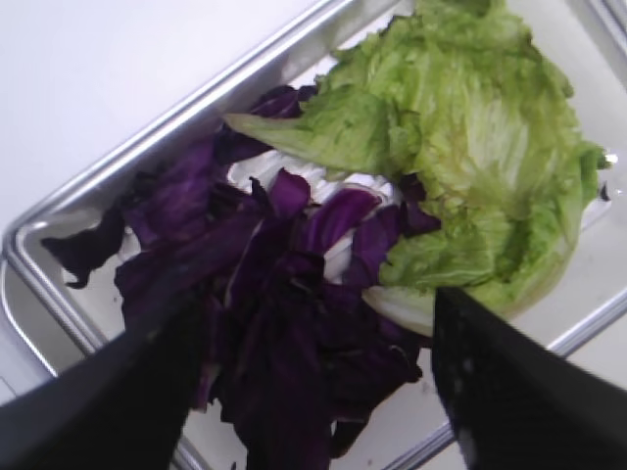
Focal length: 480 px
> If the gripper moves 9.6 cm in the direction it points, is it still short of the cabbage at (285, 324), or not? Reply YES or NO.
NO
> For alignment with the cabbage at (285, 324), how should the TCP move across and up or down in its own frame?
11 mm left / 30 mm down
